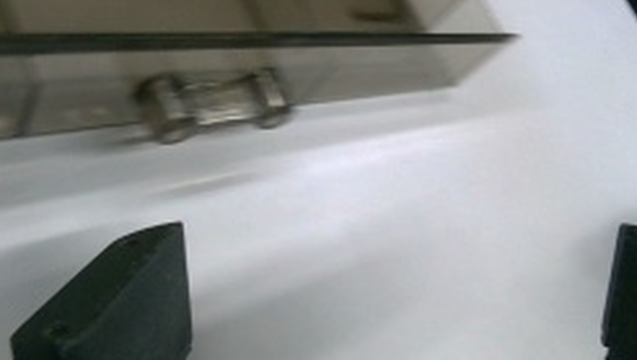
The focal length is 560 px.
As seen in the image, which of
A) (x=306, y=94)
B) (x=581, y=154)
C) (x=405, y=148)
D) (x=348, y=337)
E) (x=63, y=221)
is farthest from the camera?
(x=581, y=154)

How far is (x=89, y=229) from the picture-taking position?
0.12 m

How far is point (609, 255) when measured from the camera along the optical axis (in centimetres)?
23.0

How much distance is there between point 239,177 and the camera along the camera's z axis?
0.14 meters

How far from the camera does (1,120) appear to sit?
10.7 centimetres

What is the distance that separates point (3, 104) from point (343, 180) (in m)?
0.09

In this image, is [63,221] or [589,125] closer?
[63,221]

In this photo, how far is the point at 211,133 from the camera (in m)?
0.14

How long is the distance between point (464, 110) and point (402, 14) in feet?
0.14

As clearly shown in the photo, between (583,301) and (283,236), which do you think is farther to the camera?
(583,301)

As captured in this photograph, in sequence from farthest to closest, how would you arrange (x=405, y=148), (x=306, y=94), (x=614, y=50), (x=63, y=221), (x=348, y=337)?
(x=614, y=50) > (x=405, y=148) > (x=306, y=94) > (x=348, y=337) > (x=63, y=221)

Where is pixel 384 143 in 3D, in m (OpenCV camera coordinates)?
(0.021, -0.011, 0.179)

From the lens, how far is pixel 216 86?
12.9 centimetres

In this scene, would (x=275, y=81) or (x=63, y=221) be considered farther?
(x=275, y=81)

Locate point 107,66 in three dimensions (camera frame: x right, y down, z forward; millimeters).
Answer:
(-38, -20, 106)

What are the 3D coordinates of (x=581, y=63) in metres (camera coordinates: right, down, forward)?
(0.142, -0.063, 0.300)

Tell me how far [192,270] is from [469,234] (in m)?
0.10

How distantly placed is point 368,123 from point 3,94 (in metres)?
0.11

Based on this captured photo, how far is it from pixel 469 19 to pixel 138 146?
0.13 m

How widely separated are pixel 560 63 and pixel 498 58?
5.8 cm

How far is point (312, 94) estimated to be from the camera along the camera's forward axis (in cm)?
16.1

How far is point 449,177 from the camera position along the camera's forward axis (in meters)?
0.19

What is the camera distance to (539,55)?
274 millimetres
